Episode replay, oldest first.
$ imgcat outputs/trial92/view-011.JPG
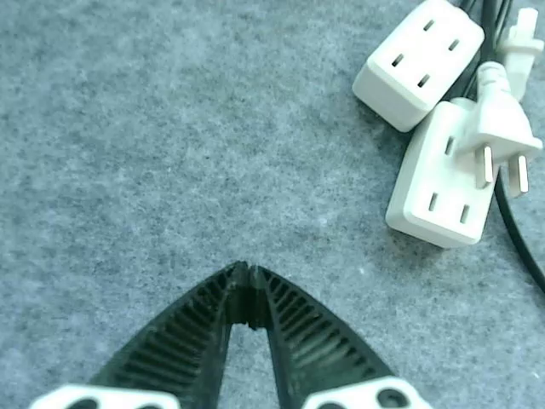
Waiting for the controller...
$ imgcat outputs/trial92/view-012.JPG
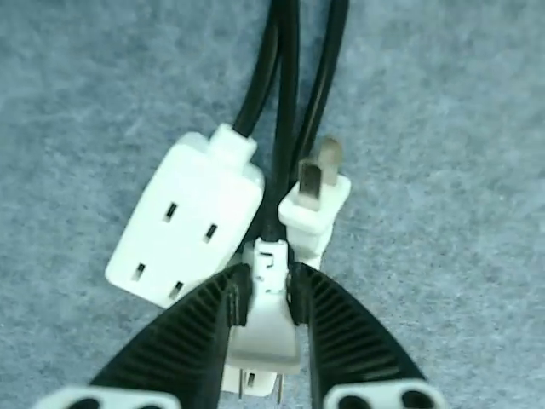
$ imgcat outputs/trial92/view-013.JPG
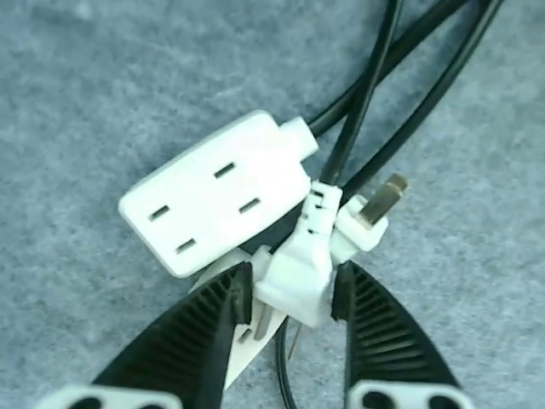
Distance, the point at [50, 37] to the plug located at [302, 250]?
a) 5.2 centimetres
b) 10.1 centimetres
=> b
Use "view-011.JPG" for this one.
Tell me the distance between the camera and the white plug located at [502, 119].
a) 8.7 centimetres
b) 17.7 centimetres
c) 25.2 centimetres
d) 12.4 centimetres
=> d
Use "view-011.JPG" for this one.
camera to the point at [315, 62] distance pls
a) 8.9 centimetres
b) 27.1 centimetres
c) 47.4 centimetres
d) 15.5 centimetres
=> d
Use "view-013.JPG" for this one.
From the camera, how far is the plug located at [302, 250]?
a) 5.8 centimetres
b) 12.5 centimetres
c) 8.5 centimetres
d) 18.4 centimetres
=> b
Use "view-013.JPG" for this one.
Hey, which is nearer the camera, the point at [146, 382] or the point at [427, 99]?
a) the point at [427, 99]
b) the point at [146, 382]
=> b
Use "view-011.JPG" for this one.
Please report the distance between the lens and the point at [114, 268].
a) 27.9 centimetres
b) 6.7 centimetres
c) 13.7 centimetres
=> c
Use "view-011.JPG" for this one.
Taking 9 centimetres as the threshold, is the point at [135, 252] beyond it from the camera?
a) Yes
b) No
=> a
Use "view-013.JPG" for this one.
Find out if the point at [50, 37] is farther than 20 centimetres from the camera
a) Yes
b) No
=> b
